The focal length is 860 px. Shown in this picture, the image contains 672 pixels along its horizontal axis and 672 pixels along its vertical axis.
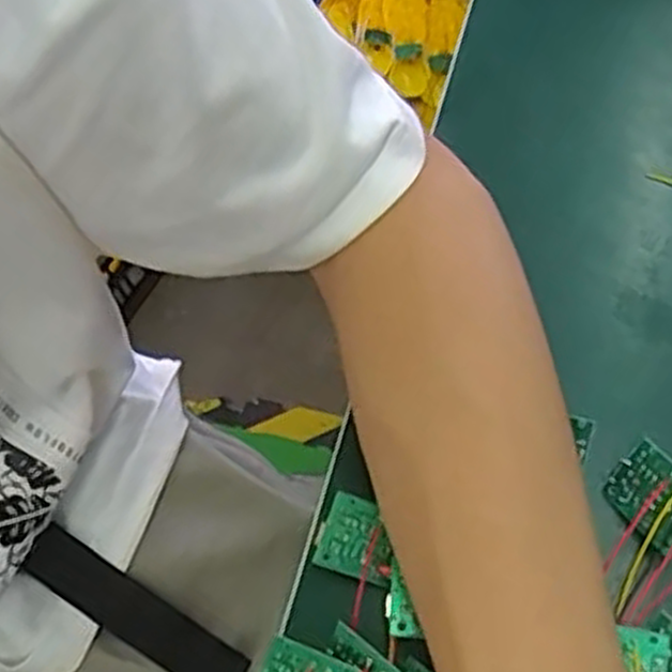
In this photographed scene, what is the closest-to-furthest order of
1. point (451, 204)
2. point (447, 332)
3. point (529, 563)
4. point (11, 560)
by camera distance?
point (529, 563) → point (447, 332) → point (451, 204) → point (11, 560)

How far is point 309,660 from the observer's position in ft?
0.96

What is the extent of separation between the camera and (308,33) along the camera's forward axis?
10.66 inches

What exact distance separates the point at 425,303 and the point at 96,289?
140mm

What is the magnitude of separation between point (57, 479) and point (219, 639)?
11.9cm

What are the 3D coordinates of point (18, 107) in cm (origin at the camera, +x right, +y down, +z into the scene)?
(-9.2, -6.7, 25.8)

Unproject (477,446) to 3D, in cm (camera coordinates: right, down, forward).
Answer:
(4.3, 3.3, 25.7)

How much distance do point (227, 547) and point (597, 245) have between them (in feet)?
0.81

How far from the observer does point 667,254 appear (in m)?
0.35

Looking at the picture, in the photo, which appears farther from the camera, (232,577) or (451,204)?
(232,577)

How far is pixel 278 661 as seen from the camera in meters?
0.30

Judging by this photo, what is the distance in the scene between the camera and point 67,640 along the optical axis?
1.360 ft

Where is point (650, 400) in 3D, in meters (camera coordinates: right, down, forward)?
(0.125, 0.026, 0.332)

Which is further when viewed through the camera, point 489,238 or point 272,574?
point 272,574

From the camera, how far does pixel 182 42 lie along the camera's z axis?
247 millimetres

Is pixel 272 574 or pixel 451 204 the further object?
pixel 272 574

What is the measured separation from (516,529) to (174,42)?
17.0cm

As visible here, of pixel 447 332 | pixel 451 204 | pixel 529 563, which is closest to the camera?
pixel 529 563

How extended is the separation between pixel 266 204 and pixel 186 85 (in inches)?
1.80

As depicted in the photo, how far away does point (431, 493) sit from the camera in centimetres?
25.5

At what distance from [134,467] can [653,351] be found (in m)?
0.26

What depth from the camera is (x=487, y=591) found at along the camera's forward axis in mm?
239

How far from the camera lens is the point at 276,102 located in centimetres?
26.5
